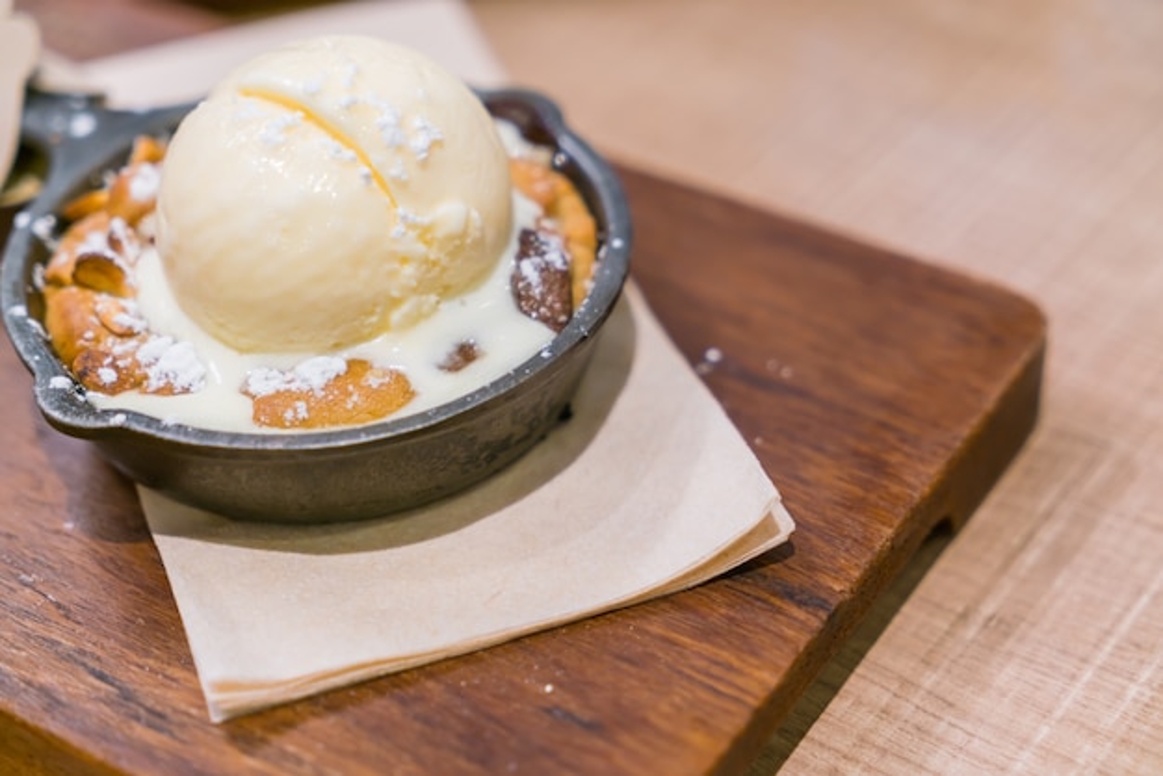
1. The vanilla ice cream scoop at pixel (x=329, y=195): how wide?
Roughly 6.5 centimetres
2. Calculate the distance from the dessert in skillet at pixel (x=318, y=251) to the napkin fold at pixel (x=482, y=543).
Roughly 6.1 centimetres
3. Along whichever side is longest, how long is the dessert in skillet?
Roughly 10.0 centimetres
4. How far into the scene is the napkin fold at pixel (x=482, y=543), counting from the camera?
Roughly 37.7 centimetres
